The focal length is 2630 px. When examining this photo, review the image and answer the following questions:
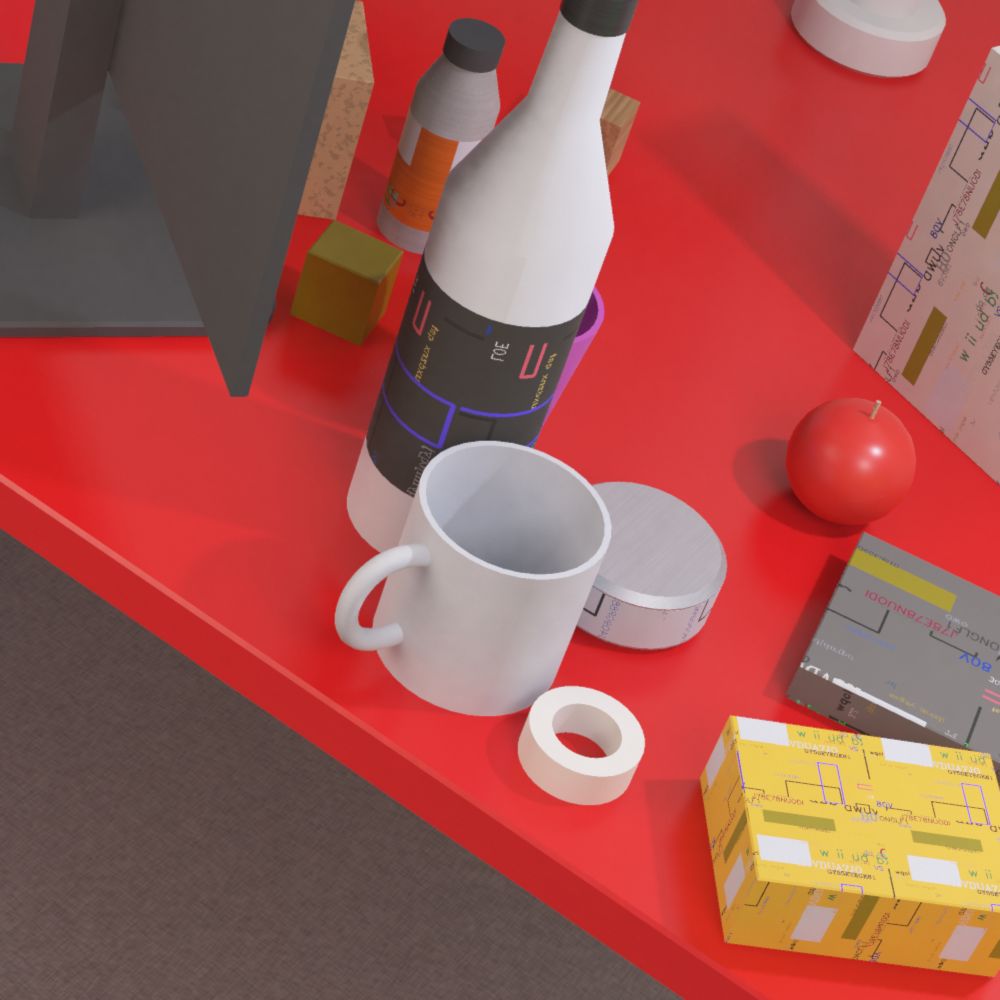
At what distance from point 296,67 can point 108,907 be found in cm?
113.0

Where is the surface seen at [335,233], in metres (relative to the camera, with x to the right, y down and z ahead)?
(-0.083, -0.135, 1.332)

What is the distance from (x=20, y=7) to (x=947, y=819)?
71.2 cm

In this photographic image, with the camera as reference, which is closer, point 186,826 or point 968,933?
point 968,933

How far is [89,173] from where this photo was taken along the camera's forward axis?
1.37 meters

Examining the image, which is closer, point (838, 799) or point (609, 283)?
point (838, 799)

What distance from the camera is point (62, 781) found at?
211.7 centimetres

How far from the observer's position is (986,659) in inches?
49.40

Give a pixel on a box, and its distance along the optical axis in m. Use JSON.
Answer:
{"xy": [855, 846], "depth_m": 1.109}

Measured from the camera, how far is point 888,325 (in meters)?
1.43

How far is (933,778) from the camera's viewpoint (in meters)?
1.15

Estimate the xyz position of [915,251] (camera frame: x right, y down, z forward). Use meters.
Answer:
(0.221, -0.132, 1.399)

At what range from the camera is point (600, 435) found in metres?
1.34

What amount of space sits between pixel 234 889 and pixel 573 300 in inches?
41.46

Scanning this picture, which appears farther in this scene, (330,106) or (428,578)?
(330,106)

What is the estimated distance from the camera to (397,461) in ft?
3.93

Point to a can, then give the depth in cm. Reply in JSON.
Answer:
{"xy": [652, 570], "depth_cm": 121.8}

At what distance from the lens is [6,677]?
2183mm

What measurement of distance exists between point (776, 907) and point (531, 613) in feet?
0.53
